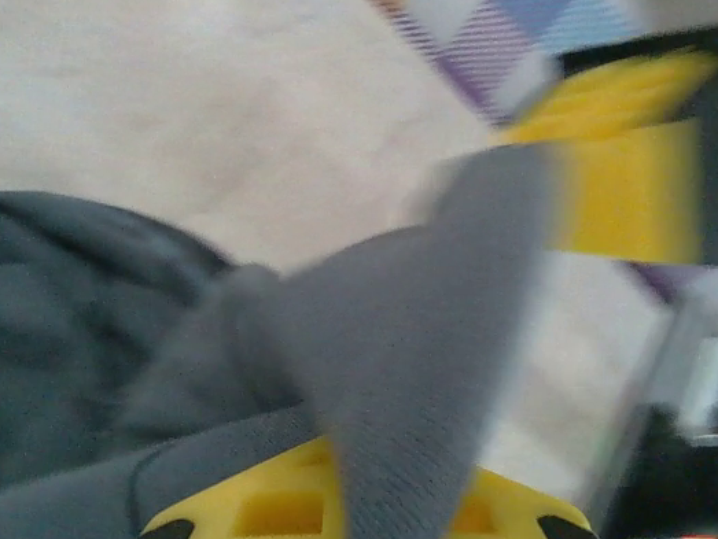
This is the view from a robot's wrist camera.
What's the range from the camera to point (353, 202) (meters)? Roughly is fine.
0.48
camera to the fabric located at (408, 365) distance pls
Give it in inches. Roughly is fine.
3
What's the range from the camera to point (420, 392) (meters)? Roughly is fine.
0.07
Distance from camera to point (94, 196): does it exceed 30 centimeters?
Yes
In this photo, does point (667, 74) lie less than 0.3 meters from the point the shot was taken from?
Yes
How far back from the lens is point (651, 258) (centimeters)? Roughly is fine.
12
